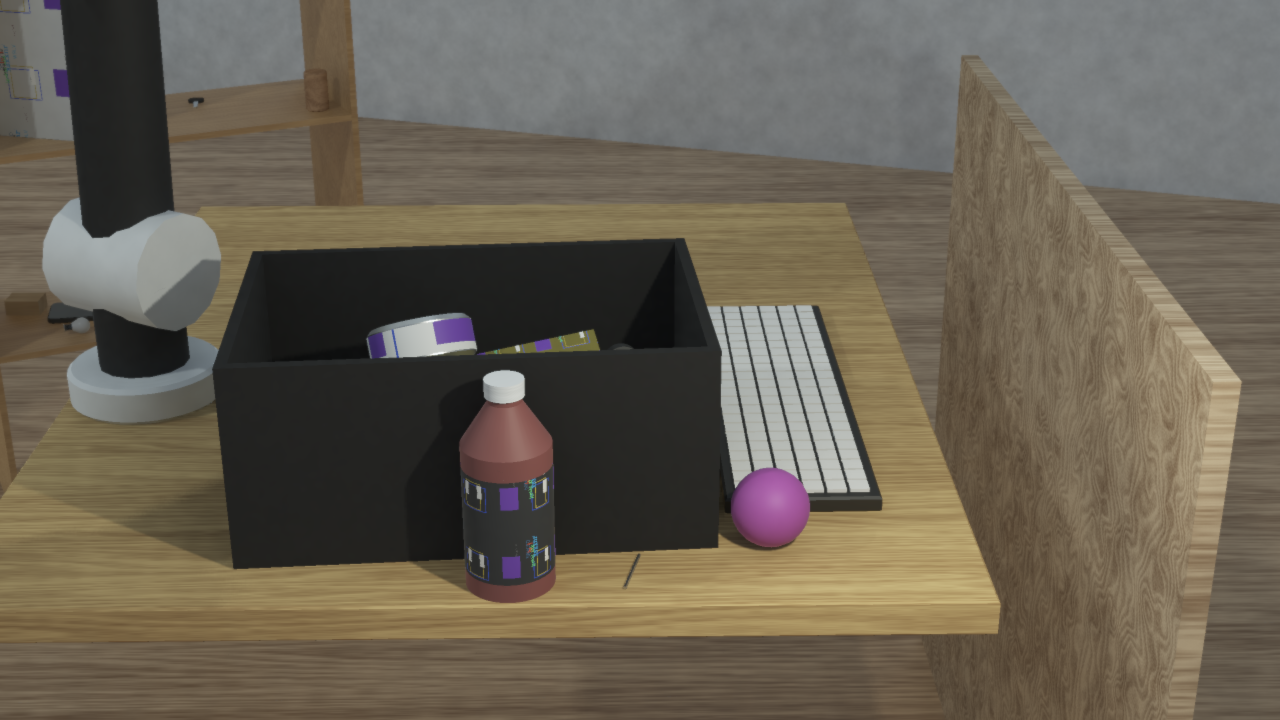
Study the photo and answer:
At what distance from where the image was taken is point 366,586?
4.420ft

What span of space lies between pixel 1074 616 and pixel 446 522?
621 mm

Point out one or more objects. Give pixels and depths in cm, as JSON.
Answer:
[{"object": "ball", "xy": [770, 507], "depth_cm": 136.6}, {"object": "can", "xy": [424, 337], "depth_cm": 137.9}]

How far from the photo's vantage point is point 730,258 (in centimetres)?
202.2

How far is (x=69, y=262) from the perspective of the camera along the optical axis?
62.56 inches

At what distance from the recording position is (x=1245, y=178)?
13.944ft

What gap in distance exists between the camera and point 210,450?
1565mm

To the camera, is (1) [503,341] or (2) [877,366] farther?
(2) [877,366]

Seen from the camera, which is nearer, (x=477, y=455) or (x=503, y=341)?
(x=477, y=455)

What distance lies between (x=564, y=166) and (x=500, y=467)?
3312mm

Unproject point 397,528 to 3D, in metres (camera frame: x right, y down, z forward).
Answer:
(-0.188, 0.131, 1.370)

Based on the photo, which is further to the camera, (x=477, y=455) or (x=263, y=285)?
(x=263, y=285)

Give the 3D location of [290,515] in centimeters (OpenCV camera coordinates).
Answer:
(-26.9, 12.0, 135.8)

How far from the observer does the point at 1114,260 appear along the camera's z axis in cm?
149.2

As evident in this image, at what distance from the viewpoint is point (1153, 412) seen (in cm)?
138.6

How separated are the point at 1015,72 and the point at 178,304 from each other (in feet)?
10.217

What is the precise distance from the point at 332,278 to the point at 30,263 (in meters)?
2.567

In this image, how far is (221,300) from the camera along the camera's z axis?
74.90 inches
